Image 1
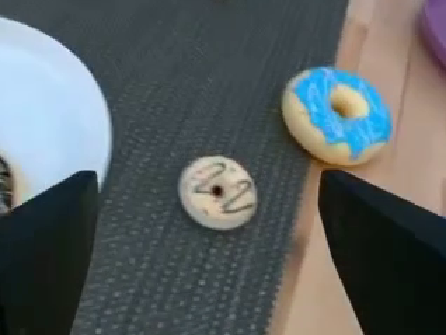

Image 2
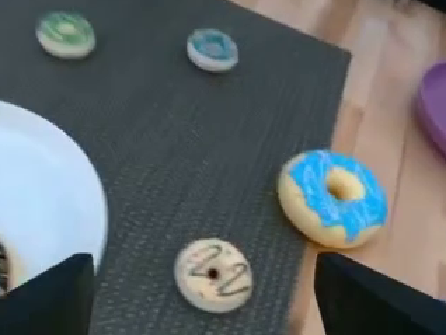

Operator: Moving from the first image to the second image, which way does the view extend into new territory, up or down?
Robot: up
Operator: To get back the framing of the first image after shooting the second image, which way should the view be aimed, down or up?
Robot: down
